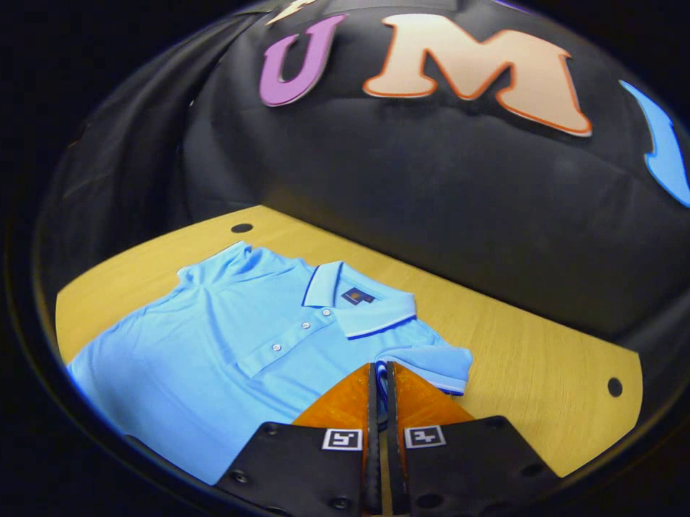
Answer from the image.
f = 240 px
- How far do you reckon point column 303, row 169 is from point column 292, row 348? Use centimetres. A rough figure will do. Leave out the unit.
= 42
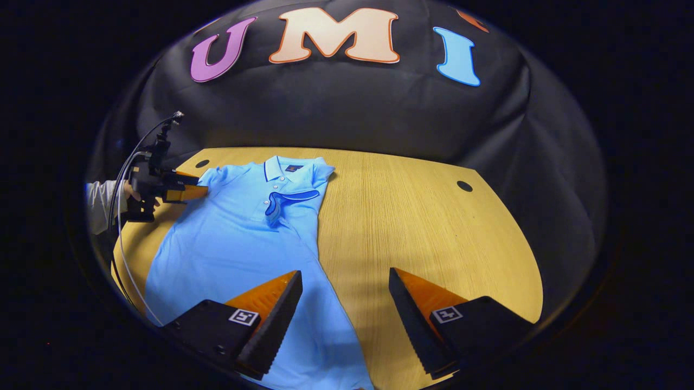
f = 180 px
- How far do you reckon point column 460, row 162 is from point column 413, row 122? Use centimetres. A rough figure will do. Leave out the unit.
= 26
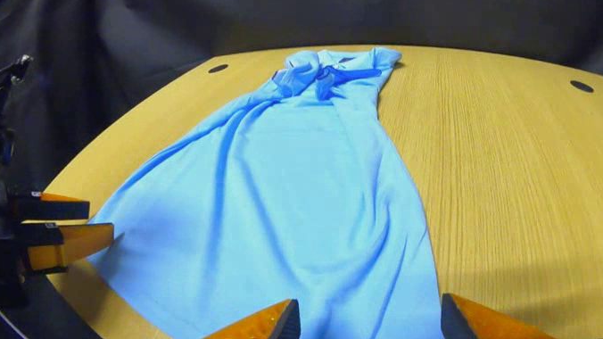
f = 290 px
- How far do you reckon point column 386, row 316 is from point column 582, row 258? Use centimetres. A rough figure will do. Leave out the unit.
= 17
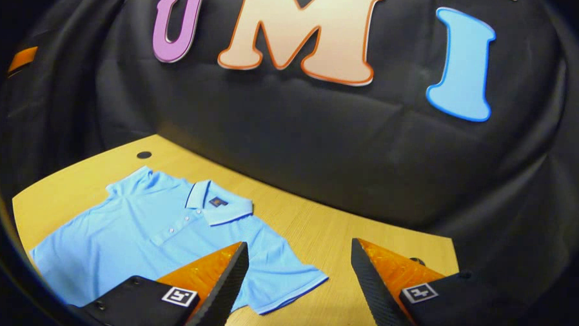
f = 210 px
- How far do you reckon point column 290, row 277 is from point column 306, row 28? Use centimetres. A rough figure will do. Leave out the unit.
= 52
